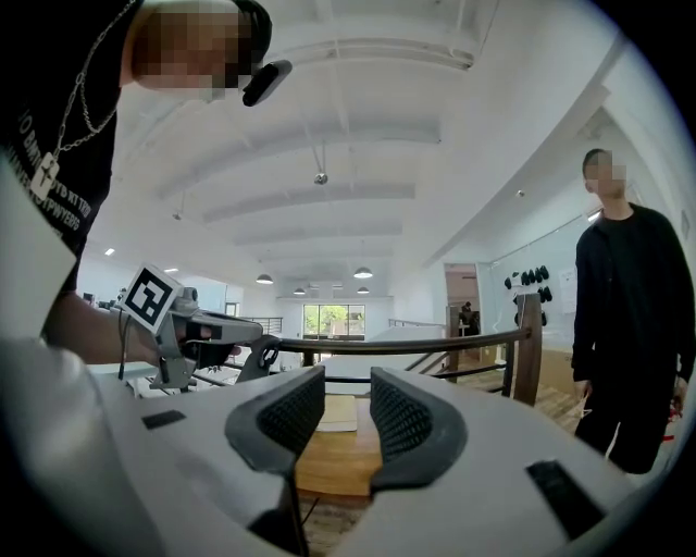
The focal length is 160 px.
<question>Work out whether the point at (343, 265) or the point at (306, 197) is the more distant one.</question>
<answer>point at (343, 265)</answer>
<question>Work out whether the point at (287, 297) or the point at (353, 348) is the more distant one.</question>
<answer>point at (287, 297)</answer>
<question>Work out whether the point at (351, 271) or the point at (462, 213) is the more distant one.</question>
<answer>point at (351, 271)</answer>
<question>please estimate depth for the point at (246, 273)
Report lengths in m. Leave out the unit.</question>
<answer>5.24</answer>
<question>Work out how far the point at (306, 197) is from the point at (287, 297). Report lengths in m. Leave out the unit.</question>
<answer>4.15</answer>
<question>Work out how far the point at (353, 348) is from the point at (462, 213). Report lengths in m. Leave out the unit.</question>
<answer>1.86</answer>
